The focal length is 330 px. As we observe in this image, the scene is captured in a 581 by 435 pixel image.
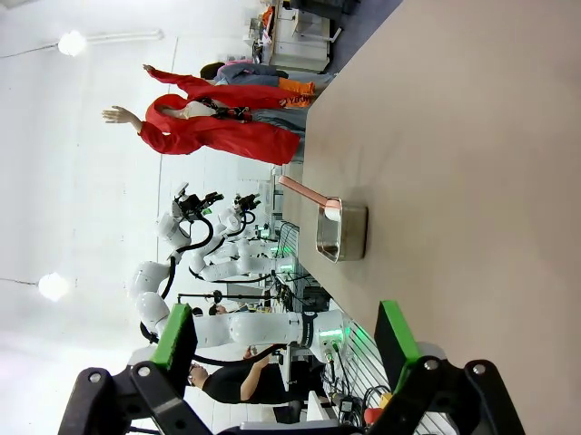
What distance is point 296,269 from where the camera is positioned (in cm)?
219.8

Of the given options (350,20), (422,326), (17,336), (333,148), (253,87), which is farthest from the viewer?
(17,336)

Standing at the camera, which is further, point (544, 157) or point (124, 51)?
point (124, 51)

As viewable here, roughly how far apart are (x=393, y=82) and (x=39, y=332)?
5738 mm

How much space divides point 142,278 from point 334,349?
0.689 metres

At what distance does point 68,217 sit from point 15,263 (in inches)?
48.92

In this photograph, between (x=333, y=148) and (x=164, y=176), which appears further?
(x=164, y=176)

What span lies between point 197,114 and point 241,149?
329 mm

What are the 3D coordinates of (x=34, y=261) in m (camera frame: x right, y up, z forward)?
(-3.918, -0.594, 3.897)

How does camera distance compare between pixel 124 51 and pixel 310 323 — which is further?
pixel 124 51

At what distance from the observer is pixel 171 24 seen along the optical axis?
13.971ft

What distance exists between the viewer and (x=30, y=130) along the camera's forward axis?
376.8cm

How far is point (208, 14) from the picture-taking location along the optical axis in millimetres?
4213

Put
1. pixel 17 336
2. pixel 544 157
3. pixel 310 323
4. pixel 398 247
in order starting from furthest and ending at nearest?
pixel 17 336
pixel 310 323
pixel 398 247
pixel 544 157

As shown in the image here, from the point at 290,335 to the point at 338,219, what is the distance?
56.3 centimetres

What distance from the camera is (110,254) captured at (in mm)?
4310

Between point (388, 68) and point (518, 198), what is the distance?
37.8cm

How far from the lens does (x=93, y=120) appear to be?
414.2 centimetres

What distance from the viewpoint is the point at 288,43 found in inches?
160.92

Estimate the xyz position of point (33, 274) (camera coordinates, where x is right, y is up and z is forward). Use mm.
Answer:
(-3967, -792, 3881)

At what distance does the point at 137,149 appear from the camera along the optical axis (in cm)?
438.7

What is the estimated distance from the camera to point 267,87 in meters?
1.913

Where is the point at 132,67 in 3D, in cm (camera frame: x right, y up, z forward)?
(-248.1, 242.6, 431.9)
